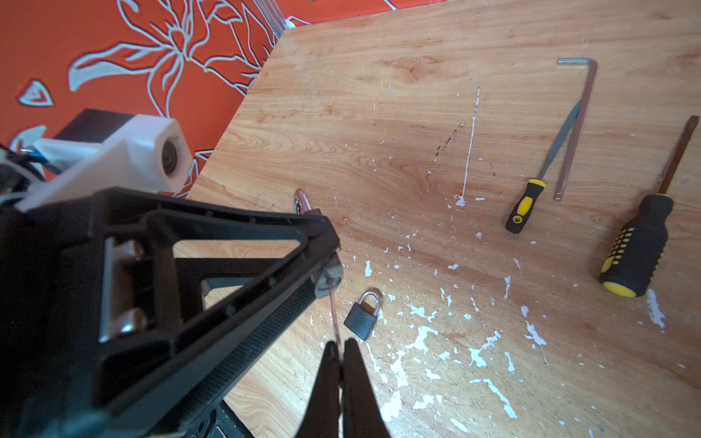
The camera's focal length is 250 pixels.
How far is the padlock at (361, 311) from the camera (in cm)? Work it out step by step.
Actual size ≈ 3.2 cm
Endpoints: (352, 306), (376, 319)
Size in the image = √((376 - 352)² + (319 - 306)²) = 27 px
Distance from the camera = focal length × actual size / size in the image = 250 × 3.2 / 27 = 29.6 cm
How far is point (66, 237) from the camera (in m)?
0.069
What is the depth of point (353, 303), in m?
0.301
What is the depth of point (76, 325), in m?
0.057
